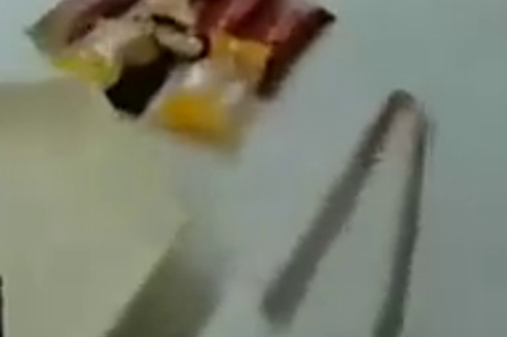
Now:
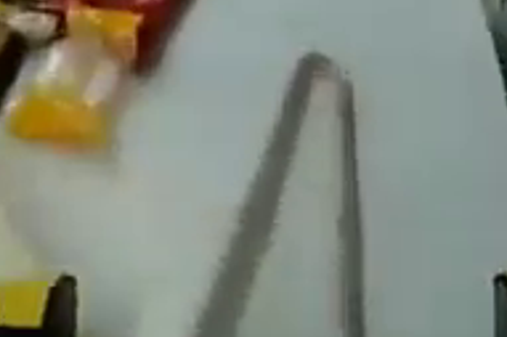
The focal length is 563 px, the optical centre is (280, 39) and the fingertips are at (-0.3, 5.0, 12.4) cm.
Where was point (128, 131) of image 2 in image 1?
[250, 134]
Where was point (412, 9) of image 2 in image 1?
[486, 65]
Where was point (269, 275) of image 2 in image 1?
[340, 245]
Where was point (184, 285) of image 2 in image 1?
[276, 244]
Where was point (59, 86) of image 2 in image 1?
[198, 93]
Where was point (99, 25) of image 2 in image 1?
[236, 51]
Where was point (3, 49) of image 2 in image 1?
[155, 59]
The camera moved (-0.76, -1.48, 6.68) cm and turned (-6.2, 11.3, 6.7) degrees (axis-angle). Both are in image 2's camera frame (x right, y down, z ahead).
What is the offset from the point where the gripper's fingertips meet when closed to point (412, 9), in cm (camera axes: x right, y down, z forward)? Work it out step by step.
Match in image 1: (486, 65)
Lens distortion: too large to triangulate
Depth by eye ~ 27.7 cm
Right of the camera = (x - centre x) * depth / focal length = (412 - 280) * 27.7 / 563 = 6.5 cm
Down from the camera = (y - centre y) * depth / focal length = (9 - 39) * 27.7 / 563 = -1.5 cm
Offset = (right, down, depth) - fingertips = (6.5, -1.5, 27.7) - (-0.3, 5.0, 12.4) = (6.8, -6.5, 15.3) cm
Between the fingers? no
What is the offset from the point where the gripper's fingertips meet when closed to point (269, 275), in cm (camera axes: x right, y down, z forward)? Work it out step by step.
Match in image 1: (340, 245)
Lens distortion: noticeable, but triangulation still works here
With the camera's turn undone = (340, 245) rotated by (6.2, -11.3, -6.7) degrees = (248, 176)
Parallax in y = 176 - 275 = -99 px
Pixels from centre = 176 - 39 = 137 px
Depth = (focal length * move down - pixels from centre * move ahead) / parallax = (563 * (-1.48) - 137 * 6.68) / (-99) = (-833.24 - 915.16) / (-99) = -1748.4 / (-99) = 17.7 cm
Right of the camera ~ -0.4 cm
Down from the camera ~ 7.9 cm
Offset = (right, down, depth) - fingertips = (-0.4, 7.9, 17.7) - (-0.3, 5.0, 12.4) = (-0.1, 2.9, 5.3) cm
Between the fingers? no
